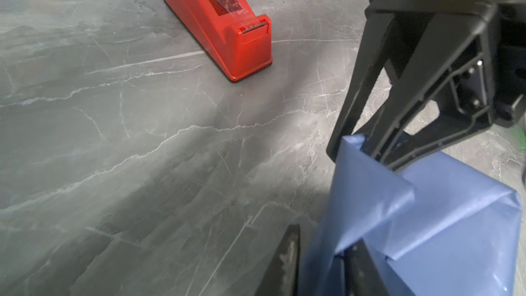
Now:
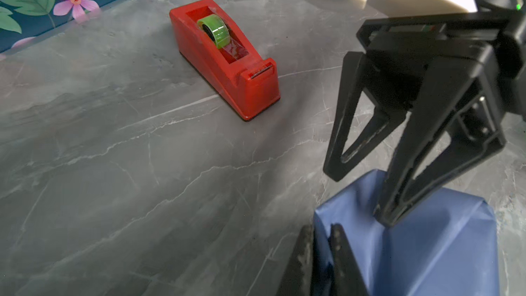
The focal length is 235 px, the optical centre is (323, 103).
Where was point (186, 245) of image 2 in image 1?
[155, 204]
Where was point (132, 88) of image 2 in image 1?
[106, 31]
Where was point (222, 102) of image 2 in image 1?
[208, 60]
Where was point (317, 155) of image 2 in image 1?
[307, 127]
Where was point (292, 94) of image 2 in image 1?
[285, 61]
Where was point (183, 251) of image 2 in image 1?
[152, 211]
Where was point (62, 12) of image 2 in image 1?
out of view
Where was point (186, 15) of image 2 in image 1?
out of view
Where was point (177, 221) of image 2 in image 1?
[148, 178]
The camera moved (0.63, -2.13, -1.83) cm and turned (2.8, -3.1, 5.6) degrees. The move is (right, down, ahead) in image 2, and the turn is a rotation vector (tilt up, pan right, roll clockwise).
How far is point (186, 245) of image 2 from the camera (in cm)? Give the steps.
Match in image 1: (155, 204)
Lens distortion: small, but non-square pixels can throw off triangulation
Depth ≈ 21.8 cm
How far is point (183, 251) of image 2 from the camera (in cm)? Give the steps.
Match in image 1: (152, 211)
Lens distortion: small, but non-square pixels can throw off triangulation
Depth ≈ 21.5 cm
